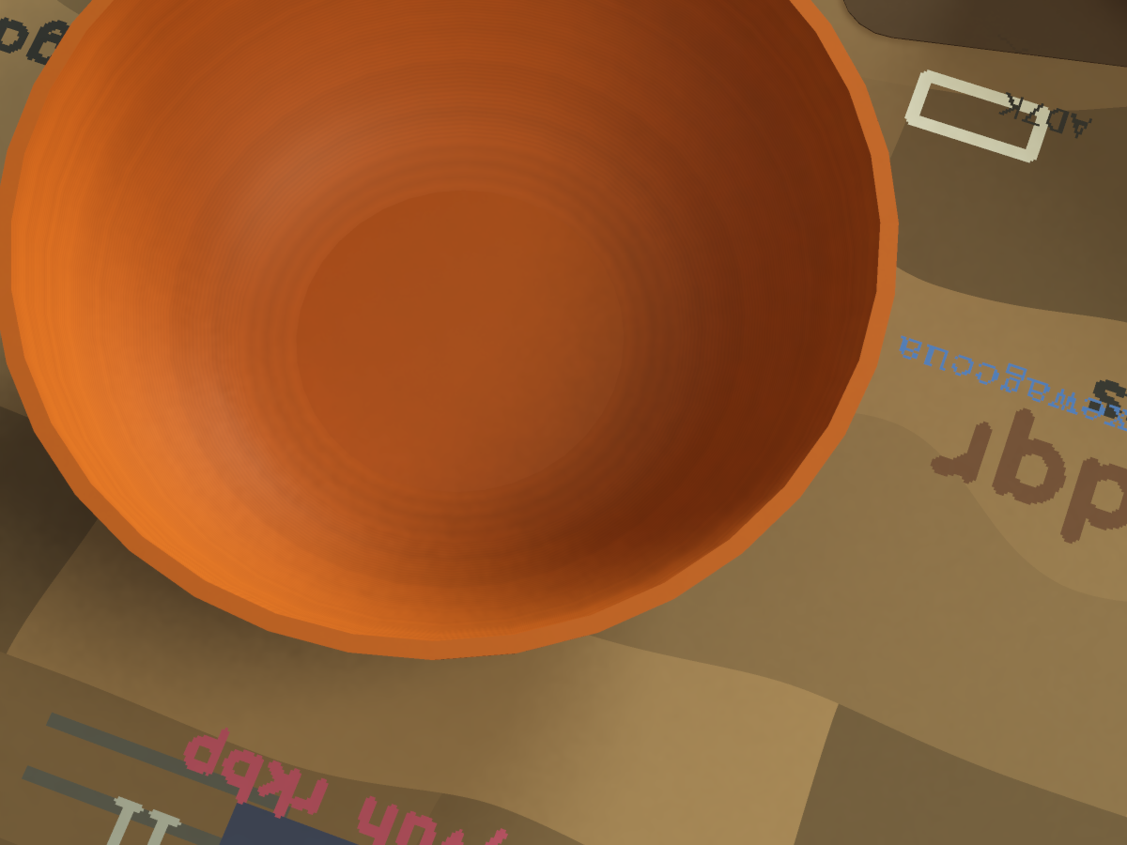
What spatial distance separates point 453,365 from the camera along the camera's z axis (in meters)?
0.447

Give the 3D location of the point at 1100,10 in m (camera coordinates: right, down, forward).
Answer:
(0.104, -0.080, 0.476)

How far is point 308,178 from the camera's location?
457mm

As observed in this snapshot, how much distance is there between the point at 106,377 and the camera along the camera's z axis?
1.379ft

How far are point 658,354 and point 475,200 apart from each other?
46mm

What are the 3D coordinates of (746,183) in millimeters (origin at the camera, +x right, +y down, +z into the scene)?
(33, -43, 440)

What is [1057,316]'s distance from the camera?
1.487ft

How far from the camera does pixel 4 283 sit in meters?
0.400

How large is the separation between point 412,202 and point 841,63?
0.294ft

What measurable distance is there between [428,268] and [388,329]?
0.014 meters

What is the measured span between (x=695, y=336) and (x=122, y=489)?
10.8 centimetres

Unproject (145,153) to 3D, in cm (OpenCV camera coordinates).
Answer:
(-7.4, -4.8, 43.7)

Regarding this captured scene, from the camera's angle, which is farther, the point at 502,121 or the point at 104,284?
the point at 502,121

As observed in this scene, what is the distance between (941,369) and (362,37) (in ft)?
0.402

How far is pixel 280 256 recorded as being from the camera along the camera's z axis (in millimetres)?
454

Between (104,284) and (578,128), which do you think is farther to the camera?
(578,128)

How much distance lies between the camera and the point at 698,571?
1.251ft

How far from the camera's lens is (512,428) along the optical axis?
44.2cm

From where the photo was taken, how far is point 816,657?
1.412 ft

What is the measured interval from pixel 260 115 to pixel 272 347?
0.140ft

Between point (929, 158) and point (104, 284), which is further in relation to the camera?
point (929, 158)
